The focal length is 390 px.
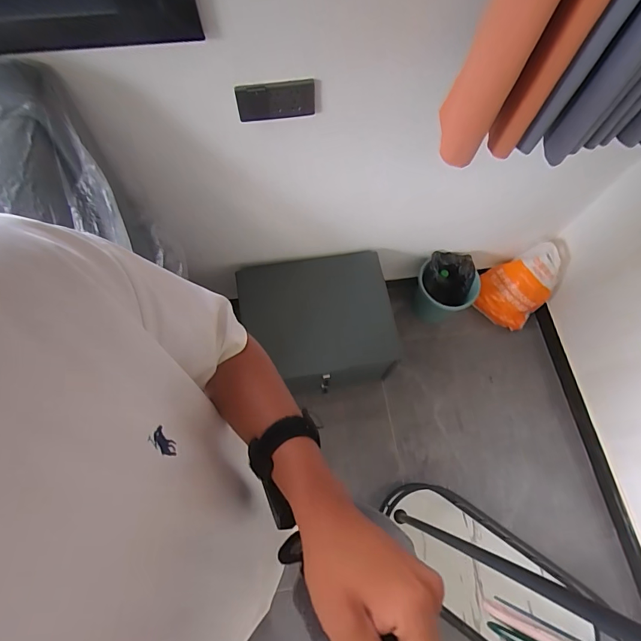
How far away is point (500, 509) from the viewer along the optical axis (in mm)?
1404

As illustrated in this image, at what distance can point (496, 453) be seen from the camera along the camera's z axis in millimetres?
1548

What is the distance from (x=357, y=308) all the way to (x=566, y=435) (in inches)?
38.63

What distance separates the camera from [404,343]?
169.2 cm

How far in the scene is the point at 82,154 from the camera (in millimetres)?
717

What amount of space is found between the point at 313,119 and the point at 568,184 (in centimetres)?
81.1

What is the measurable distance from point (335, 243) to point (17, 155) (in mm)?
875

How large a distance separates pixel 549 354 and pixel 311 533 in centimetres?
168.1

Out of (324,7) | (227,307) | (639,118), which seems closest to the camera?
(227,307)

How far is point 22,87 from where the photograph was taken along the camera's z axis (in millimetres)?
628

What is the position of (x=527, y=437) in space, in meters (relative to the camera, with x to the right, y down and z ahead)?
(0.827, 0.466, 1.570)

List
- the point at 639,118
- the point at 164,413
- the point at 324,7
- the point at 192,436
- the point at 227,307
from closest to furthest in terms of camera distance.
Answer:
1. the point at 164,413
2. the point at 192,436
3. the point at 227,307
4. the point at 324,7
5. the point at 639,118

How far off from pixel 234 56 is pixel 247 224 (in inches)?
21.08

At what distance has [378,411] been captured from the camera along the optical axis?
1.614 meters

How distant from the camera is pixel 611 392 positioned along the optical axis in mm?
1411

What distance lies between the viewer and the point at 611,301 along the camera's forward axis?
139.6cm

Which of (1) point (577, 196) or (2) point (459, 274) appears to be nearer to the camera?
(1) point (577, 196)

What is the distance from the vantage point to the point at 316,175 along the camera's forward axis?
102.4 centimetres

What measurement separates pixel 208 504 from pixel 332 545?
117mm

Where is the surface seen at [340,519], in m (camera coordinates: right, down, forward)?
(0.014, 0.140, 0.276)

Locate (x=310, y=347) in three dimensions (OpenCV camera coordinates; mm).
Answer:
(-39, 106, 1562)

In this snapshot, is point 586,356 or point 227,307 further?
point 586,356

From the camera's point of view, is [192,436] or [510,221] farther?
[510,221]
